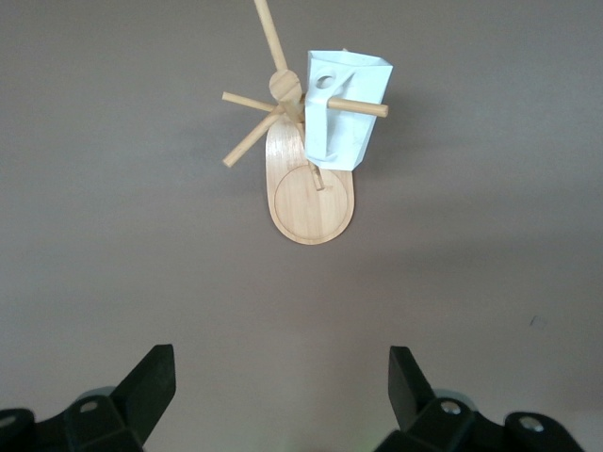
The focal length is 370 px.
the cup at (347,113)–point (504,152) distance (millimeters) ... 365
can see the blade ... false
rack visible ... true
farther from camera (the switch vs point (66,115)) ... not in the image
